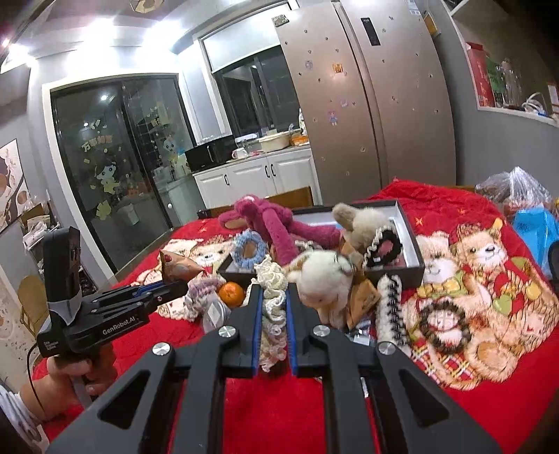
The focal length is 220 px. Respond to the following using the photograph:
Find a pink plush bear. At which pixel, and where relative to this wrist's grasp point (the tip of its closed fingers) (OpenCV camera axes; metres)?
(272, 219), offset (-0.003, -0.059, 0.215)

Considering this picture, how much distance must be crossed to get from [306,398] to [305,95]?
1288 millimetres

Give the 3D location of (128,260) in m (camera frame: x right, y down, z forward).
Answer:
(-1.269, 0.234, 1.562)

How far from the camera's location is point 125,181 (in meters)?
1.530

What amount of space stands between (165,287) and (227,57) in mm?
2478

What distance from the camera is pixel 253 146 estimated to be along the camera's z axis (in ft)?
6.368

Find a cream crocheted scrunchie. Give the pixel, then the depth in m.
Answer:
(275, 297), 0.118 m

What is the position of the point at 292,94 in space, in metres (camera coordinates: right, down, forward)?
(0.188, -1.363, 1.777)

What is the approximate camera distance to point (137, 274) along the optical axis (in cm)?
48.7

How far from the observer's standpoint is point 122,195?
1507mm

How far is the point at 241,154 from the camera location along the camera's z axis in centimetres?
193.8

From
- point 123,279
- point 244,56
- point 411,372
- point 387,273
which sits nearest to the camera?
point 411,372

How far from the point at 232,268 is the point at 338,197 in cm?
107.8

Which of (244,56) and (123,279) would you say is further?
(244,56)

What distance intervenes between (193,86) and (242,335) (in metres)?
2.719

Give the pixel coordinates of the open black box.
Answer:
(409, 226)

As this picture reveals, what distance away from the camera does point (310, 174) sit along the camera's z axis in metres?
1.695

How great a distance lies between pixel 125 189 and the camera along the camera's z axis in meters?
1.533

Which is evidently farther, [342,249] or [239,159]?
[239,159]

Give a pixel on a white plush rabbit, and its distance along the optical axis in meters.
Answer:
[321,276], 0.194 meters

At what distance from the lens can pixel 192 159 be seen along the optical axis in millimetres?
2039
